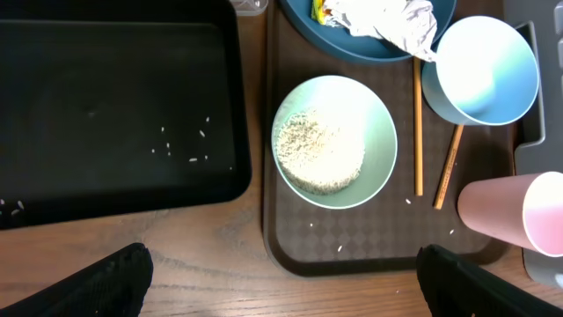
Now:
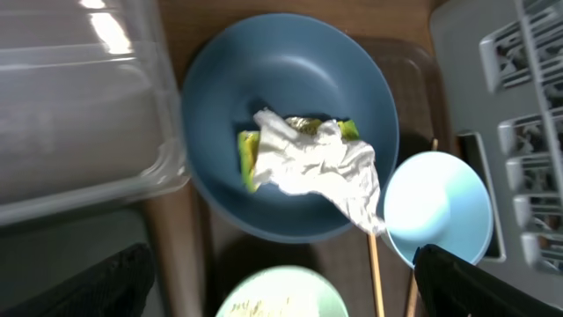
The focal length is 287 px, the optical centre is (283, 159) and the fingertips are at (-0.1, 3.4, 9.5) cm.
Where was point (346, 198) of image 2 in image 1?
[404, 35]
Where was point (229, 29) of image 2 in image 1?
out of view
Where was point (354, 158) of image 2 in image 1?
[413, 10]
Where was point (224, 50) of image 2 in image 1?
out of view
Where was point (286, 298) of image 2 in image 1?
[337, 126]
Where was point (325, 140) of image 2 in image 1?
out of view
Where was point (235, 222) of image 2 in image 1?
[304, 29]
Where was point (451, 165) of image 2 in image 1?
[503, 39]
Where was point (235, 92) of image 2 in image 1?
out of view
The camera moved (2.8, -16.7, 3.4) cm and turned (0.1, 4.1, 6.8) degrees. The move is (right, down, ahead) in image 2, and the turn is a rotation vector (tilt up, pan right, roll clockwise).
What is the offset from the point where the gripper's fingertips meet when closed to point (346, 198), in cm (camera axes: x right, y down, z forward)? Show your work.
Same point in image 1: (404, 35)
Lens distortion: small
Without the rotation = (404, 35) rotated by (-0.1, -4.1, -6.8) degrees = (366, 27)
Shift in y = 27 - 198 = -171 px
Pixels from centre = 27 - 159 = -132 px
Depth = (focal length * move down - pixels from centre * move ahead) / shift = (287 * (-16.7) - (-132) * 3.4) / (-171) = (-4792.9 - (-448.8)) / (-171) = -4344.1 / (-171) = 25.4 cm
Right of the camera = (x - centre x) * depth / focal length = (346 - 283) * 25.4 / 287 = 5.6 cm
Down from the camera = (y - centre y) * depth / focal length = (198 - 159) * 25.4 / 287 = 3.5 cm
Offset = (right, down, depth) - fingertips = (5.6, 3.5, 25.4) - (-0.1, 3.4, 9.5) = (5.7, 0.1, 15.9) cm
Would the fingertips close on that exact spot? no
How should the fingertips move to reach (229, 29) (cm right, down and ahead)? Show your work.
Same point in image 1: out of view, so can't triangulate
Estimated depth: about 24.1 cm
Right of the camera = (x - centre x) * depth / focal length = (229 - 283) * 24.1 / 287 = -4.5 cm
Down from the camera = (y - centre y) * depth / focal length = (29 - 159) * 24.1 / 287 = -10.9 cm
Offset = (right, down, depth) - fingertips = (-4.5, -10.9, 24.1) - (-0.1, 3.4, 9.5) = (-4.4, -14.3, 14.6) cm
Would the fingertips close on that exact spot? no
